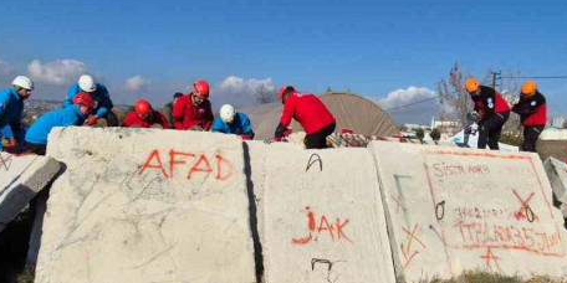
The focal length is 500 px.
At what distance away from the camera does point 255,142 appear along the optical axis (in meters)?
6.06

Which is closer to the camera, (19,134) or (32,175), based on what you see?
(32,175)

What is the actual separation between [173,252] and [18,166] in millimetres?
1843

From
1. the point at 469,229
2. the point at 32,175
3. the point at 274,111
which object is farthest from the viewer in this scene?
the point at 274,111

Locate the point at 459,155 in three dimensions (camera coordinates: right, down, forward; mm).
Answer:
(2348, 197, 6484)

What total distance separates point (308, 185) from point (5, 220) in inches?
120

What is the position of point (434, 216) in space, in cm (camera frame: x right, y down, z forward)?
(183, 91, 584)

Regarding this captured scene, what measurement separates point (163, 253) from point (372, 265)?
86.3 inches

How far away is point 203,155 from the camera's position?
5.58m

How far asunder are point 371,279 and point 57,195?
3.34m

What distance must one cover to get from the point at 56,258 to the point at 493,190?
5.14 meters

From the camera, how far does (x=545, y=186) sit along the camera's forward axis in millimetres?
6483

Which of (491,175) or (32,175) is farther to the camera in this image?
(491,175)

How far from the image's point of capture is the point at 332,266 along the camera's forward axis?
16.8ft

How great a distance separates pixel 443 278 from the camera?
17.9 ft

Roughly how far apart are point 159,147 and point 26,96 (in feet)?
9.18

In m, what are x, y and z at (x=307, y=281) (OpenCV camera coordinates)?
(0.26, 1.44, 4.99)

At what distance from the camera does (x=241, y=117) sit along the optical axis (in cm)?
946

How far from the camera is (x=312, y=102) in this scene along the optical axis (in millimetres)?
7203

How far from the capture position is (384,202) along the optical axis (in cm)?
578

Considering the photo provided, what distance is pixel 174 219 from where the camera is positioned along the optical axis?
206 inches

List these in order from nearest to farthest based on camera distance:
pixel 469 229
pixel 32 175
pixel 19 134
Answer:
pixel 32 175 < pixel 469 229 < pixel 19 134
